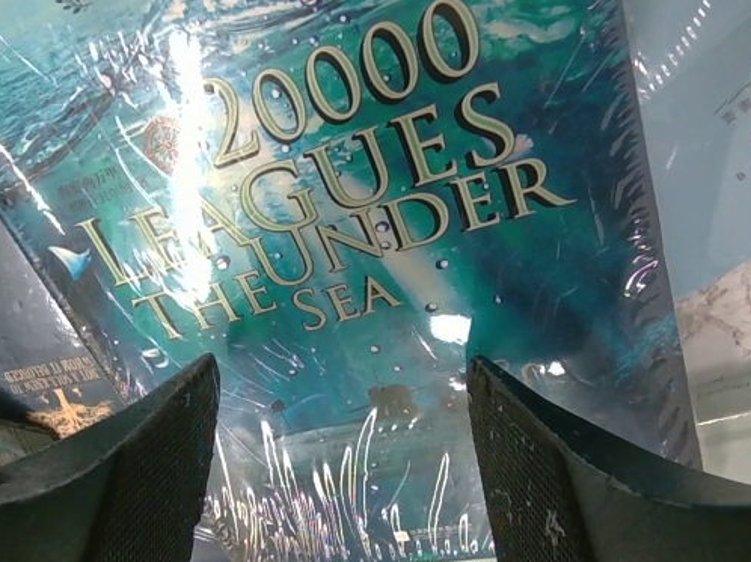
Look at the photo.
### Tell the distance of the fingers tips to the teal book seen at <367, 195>. (in millimeters)
46 millimetres

